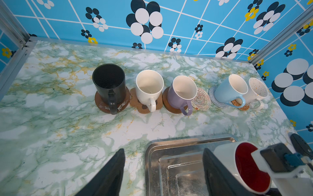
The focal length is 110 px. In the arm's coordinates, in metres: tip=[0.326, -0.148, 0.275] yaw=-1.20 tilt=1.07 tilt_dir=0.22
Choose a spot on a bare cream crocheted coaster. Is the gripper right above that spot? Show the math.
Bare cream crocheted coaster: pixel (200, 100)
Going straight down, the gripper lands at: (137, 164)
Error right in the image: about 0.239 m
Error up in the image: about 0.216 m
Image right, in the arm's axes = (cos(yaw), sin(yaw)) = (cos(-1.20), sin(-1.20)) = (0.362, -0.932)
Image up, in the arm's axes = (-sin(yaw), cos(yaw)) = (0.932, 0.362)
Move = error right * image right + error up * image up = 0.239 * (0.362, -0.932) + 0.216 * (0.932, 0.362) = (0.288, -0.145) m
Goal = tip + move = (0.326, -0.148) + (0.288, -0.145) = (0.614, -0.293) m
Distance to move = sqrt(0.288^2 + (-0.145)^2) = 0.322 m
Lined up (within 0.02 m)? 0.322 >= 0.02, so no
